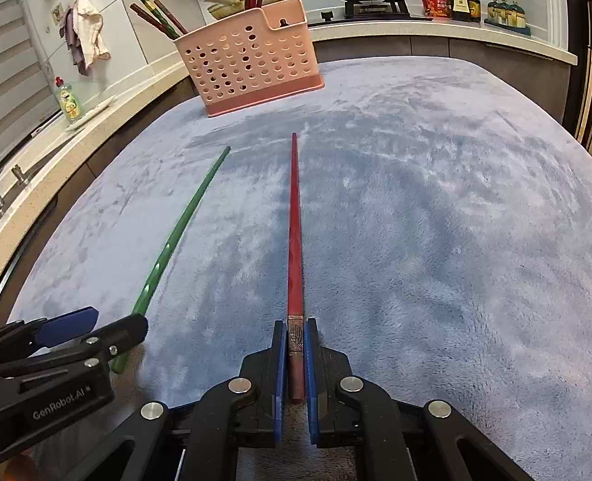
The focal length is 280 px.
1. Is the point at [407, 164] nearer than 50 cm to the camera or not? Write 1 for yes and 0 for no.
1
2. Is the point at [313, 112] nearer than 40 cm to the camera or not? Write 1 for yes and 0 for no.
1
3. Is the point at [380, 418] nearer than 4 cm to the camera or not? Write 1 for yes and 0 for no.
0
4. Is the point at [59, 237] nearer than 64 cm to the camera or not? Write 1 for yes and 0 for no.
1
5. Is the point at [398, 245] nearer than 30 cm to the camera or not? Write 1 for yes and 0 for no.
1
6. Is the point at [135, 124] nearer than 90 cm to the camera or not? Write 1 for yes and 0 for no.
1
